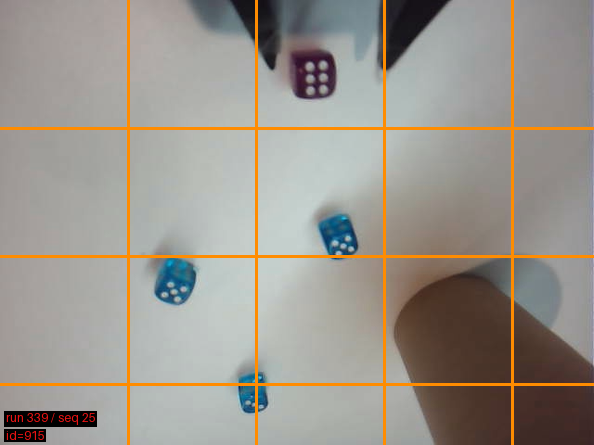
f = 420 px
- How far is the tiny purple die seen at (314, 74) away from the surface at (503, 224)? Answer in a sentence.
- The vector from the tiny purple die seen at (314, 74) to the surface at (503, 224) has a length of 10.8 centimetres.
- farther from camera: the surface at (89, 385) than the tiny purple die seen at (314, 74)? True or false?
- true
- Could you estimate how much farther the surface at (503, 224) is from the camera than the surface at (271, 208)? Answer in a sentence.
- The distance from the camera to the surface at (503, 224) exceeds that to the surface at (271, 208) by 2.3 centimetres.
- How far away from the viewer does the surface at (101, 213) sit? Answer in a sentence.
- Seen from the camera, the surface at (101, 213) lies at a depth of 14.2 centimetres.
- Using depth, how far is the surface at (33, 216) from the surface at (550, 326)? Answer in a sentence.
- The direct distance between the surface at (33, 216) and the surface at (550, 326) works out to 23.4 centimetres.
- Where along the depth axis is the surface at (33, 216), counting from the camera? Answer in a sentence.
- The distance from the camera to the surface at (33, 216) comes out to 13.9 centimetres.
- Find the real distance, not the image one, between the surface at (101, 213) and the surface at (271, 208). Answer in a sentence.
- The surface at (101, 213) and the surface at (271, 208) sit about 5.8 centimetres from each other.
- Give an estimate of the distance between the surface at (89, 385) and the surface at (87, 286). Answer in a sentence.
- The estimated distance from the surface at (87, 286) to the surface at (89, 385) is 5.2 centimetres.
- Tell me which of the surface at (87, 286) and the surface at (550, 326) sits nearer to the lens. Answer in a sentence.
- Comparing how far the surface at (87, 286) and the surface at (550, 326) are from the camera, the nearer is the surface at (87, 286).
